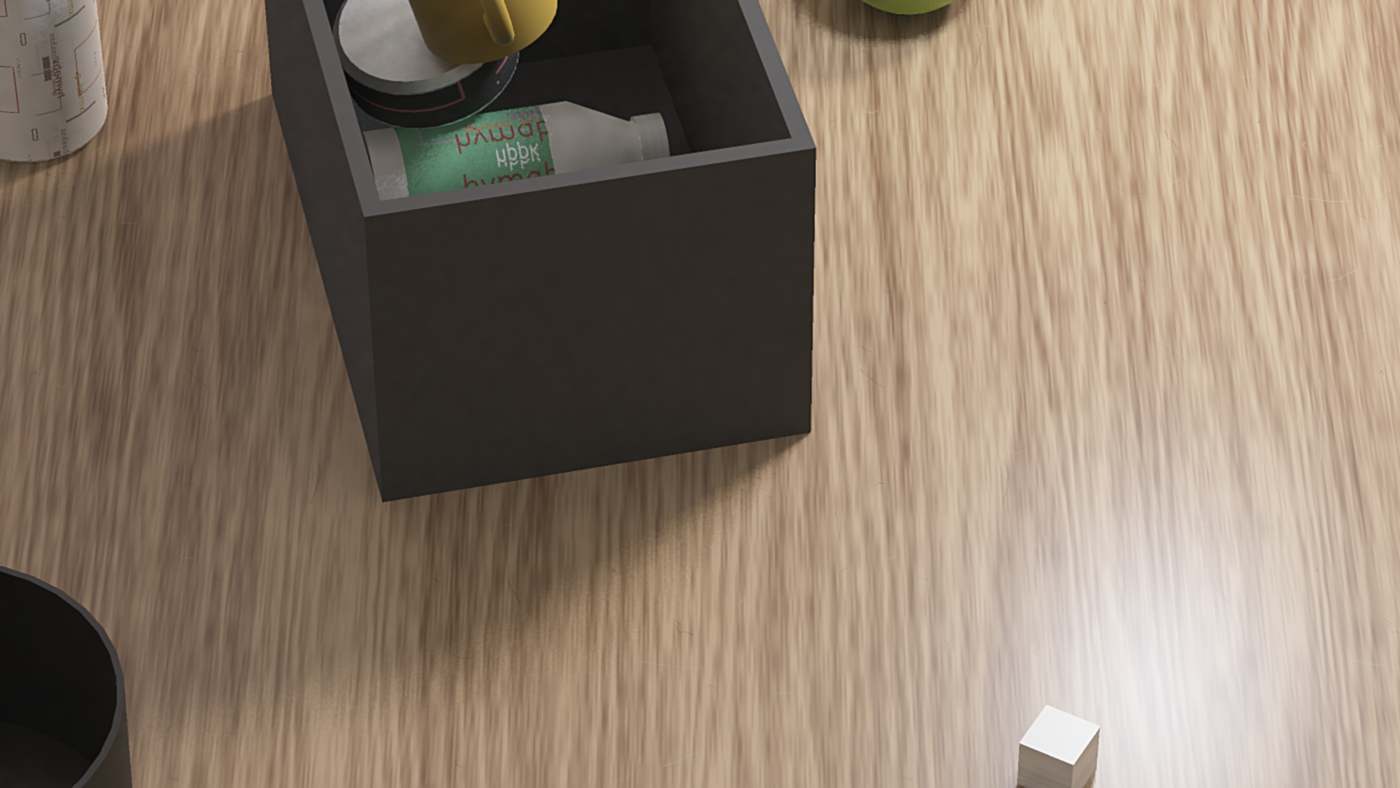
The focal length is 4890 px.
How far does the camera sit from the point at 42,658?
2.068 meters

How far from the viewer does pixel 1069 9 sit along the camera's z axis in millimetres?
2474

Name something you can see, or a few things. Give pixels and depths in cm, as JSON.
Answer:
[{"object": "cube", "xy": [1058, 751], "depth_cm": 206.2}]

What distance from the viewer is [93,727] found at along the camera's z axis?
6.788ft

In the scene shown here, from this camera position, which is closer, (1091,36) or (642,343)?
(642,343)

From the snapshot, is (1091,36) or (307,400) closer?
(307,400)

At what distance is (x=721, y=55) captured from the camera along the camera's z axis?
226.7 cm

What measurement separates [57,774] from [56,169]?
0.407 m

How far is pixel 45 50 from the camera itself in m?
2.338

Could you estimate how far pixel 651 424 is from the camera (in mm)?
2218

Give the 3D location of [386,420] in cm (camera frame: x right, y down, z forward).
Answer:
(-14.0, 1.2, 217.8)

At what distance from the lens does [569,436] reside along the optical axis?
2211 millimetres

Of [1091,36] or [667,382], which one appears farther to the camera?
[1091,36]

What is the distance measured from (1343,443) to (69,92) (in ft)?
2.083

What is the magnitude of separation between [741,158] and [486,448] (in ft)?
0.618

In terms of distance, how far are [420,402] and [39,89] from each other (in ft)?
0.990

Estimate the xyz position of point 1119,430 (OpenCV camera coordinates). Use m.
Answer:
(0.193, 0.017, 2.245)

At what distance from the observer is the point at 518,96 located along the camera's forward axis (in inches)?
95.24
